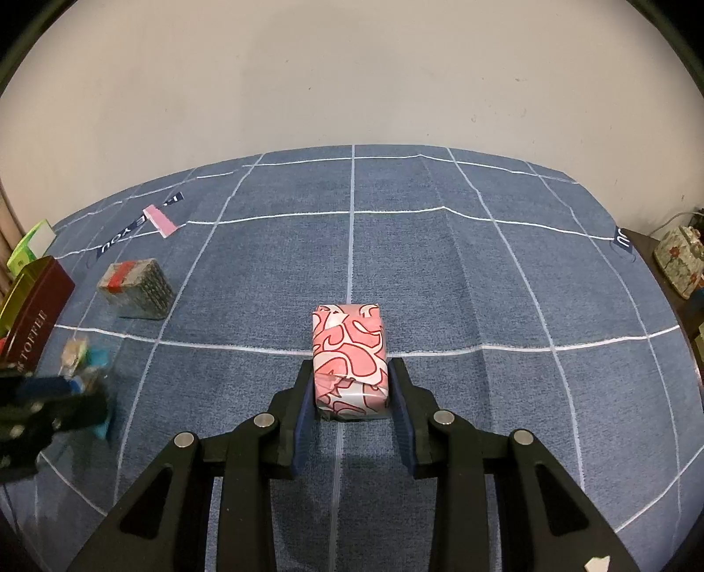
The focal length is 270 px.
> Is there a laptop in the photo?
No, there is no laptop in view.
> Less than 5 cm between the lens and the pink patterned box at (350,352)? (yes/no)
No
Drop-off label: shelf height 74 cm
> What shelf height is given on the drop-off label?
74 cm
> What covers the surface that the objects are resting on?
It is covered with a blue cloth that has a grid of white lines.
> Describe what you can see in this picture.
A black two-fingered gripper reaches in from the bottom, with its fingers on either side of a small wrapped item. Other small things sit to the left, including a grey block with a red band and a dark red container. A plain pale wall rises behind.
